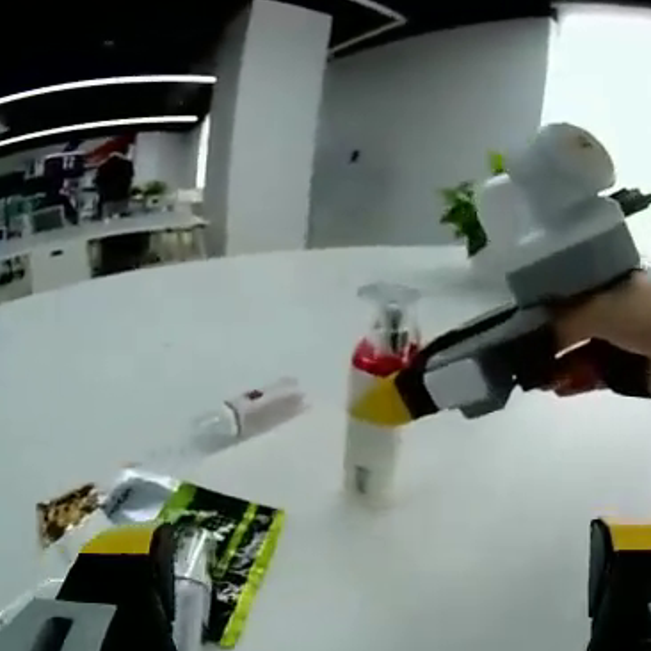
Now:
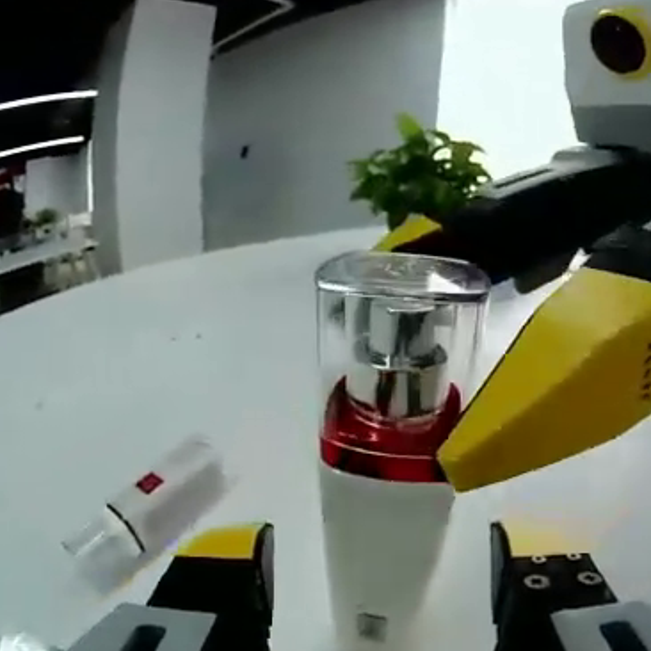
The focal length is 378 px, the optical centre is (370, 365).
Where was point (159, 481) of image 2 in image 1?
[260, 395]
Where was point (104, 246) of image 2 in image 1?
[213, 226]
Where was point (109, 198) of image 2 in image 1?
[221, 183]
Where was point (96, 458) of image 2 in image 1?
[213, 382]
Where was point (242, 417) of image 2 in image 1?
[321, 374]
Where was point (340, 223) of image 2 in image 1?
[430, 240]
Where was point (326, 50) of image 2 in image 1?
[435, 68]
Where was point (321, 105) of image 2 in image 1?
[429, 121]
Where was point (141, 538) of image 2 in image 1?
[241, 425]
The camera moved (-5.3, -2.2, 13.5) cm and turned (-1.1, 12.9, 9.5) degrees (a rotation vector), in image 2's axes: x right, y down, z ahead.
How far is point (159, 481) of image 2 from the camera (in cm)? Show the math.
Same point in image 1: (260, 395)
Lens distortion: too large to triangulate
Depth by eye ≈ 19.0 cm
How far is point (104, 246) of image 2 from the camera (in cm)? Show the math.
Same point in image 1: (213, 226)
Lens distortion: too large to triangulate
Depth by eye ≈ 205.9 cm
